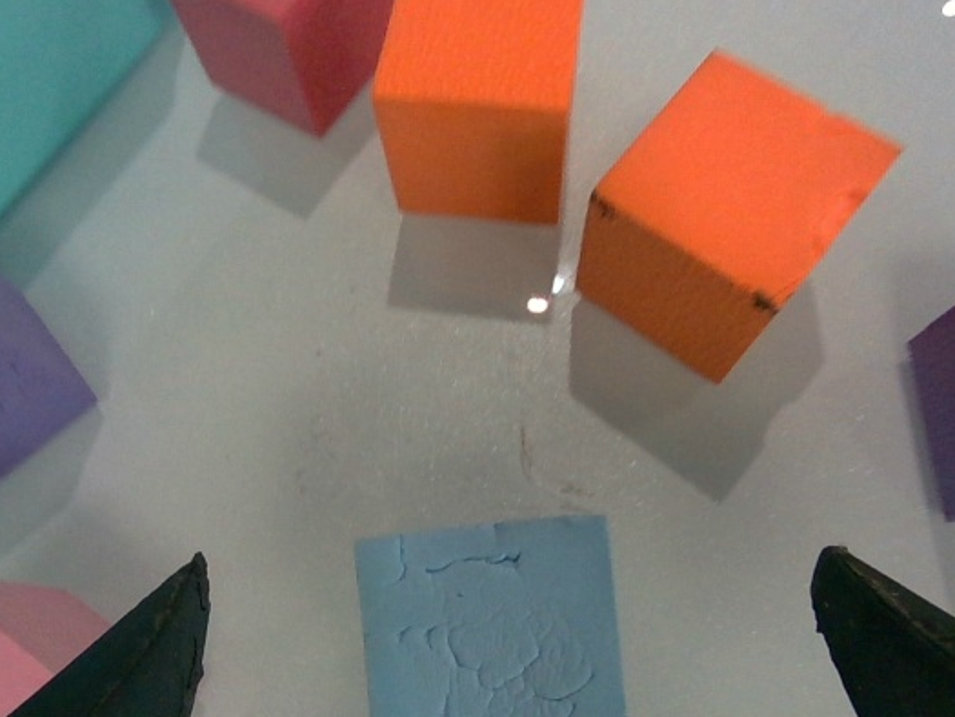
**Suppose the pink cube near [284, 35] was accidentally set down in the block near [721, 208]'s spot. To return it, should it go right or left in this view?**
Left

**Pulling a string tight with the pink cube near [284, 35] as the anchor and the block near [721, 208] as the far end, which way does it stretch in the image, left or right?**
Right

